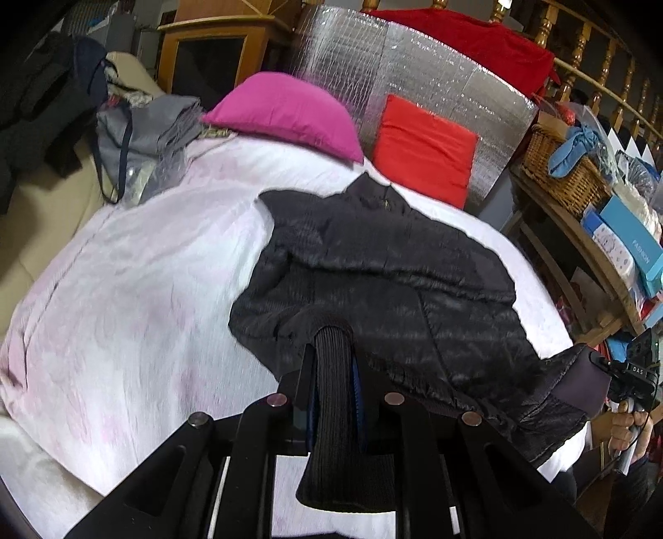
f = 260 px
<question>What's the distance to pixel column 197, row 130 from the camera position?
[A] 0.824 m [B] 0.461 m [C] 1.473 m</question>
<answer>[B] 0.461 m</answer>
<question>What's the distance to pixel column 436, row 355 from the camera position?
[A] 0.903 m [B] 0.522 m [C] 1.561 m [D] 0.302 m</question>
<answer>[D] 0.302 m</answer>
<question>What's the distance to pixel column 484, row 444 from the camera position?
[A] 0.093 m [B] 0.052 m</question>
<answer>[B] 0.052 m</answer>
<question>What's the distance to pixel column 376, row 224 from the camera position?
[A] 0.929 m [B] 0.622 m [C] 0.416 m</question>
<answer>[C] 0.416 m</answer>
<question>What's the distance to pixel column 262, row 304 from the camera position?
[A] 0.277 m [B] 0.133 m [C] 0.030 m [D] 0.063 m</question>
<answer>[A] 0.277 m</answer>
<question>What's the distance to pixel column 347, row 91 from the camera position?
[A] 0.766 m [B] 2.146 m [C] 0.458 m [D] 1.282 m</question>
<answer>[A] 0.766 m</answer>
